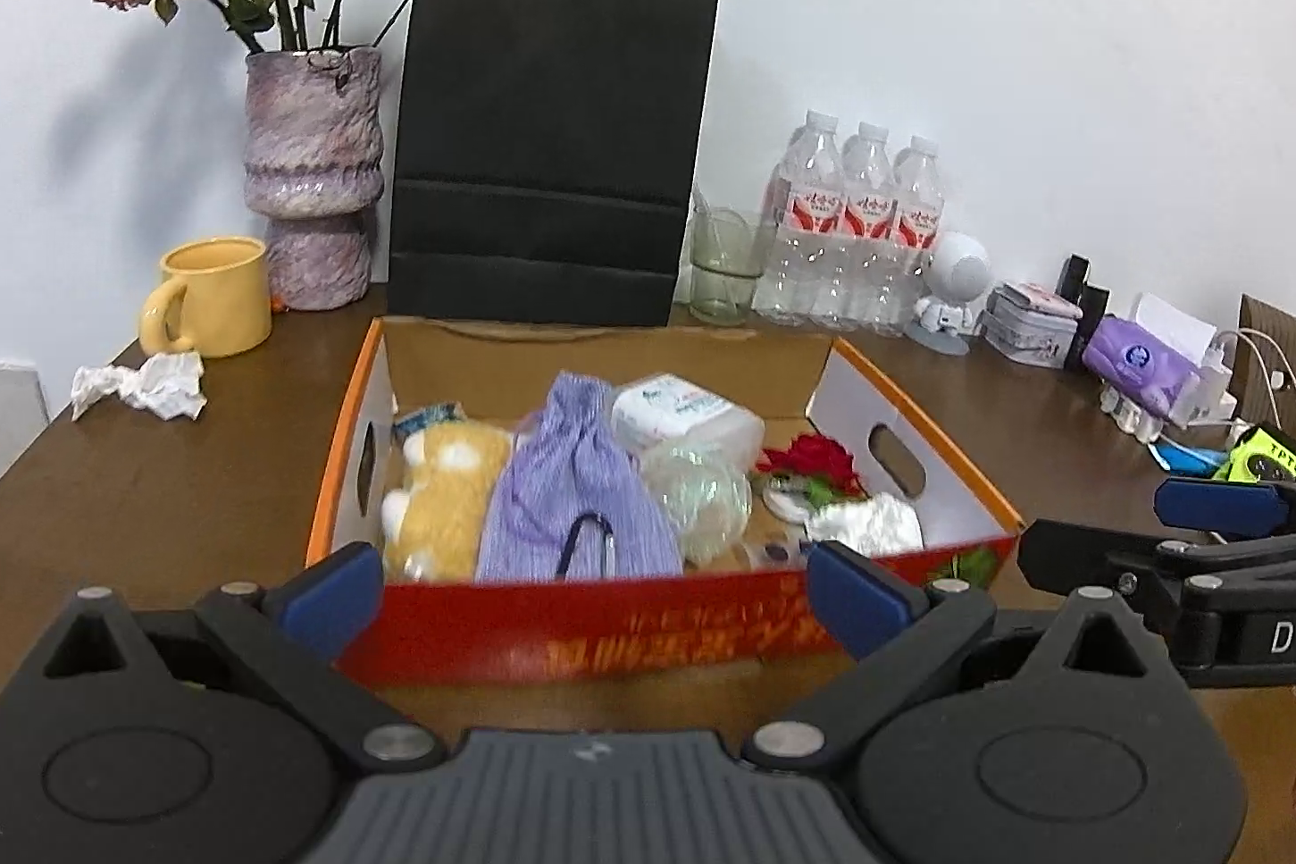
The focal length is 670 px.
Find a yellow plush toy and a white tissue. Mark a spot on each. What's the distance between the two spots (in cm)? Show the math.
Yellow plush toy: pixel (432, 524), depth ≈ 27.8 cm
White tissue: pixel (164, 387), depth ≈ 41.2 cm
Difference in the image plane ≈ 24.8 cm
Depth difference = 41.2 - 27.8 = 13.4 cm
Distance = sqrt(difference in the image plane^2 + depth difference^2) = sqrt(24.8^2 + 13.4^2) = 28.2 cm
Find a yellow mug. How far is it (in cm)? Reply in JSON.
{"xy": [214, 295], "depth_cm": 46.4}
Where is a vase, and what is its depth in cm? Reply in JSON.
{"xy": [313, 104], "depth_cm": 48.6}
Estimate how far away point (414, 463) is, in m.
0.320
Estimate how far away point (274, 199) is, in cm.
51.6
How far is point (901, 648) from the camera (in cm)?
7.6
